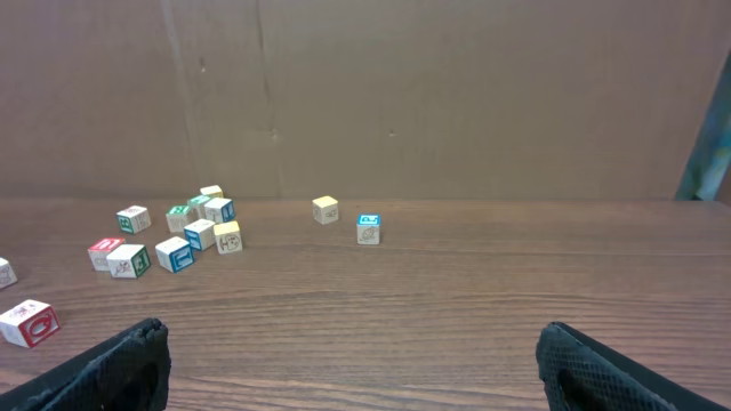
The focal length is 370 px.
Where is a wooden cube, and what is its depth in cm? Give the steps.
Position in the image: (128, 260)
Opposite edges: (129, 244), (129, 277)
Span in the image = 277 - 244 = 33 px
True span ~ 4.0 cm
Distance = focal length * true span / span in the image = 370 * 4.0 / 33 = 44.8 cm
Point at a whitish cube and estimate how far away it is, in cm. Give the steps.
Position in the image: (199, 230)
Opposite edges: (199, 219), (199, 250)
Span in the image = 250 - 219 = 31 px
True span ~ 4.1 cm
Distance = focal length * true span / span in the image = 370 * 4.1 / 31 = 48.9 cm
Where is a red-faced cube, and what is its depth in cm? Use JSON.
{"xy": [29, 323], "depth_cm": 34.2}
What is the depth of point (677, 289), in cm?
39.3
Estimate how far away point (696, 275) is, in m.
0.415
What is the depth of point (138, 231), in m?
0.547
